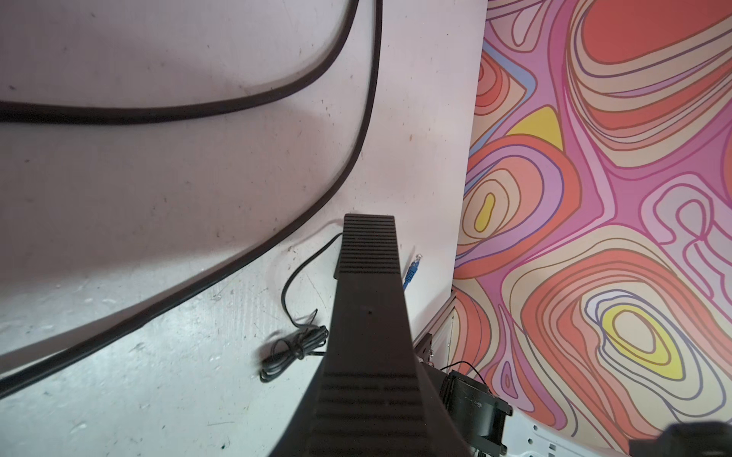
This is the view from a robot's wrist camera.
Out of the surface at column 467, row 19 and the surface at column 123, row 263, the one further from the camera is the surface at column 467, row 19.
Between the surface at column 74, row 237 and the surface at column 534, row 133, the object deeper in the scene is the surface at column 534, row 133.
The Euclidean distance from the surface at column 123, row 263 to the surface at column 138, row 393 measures 2.5 inches.
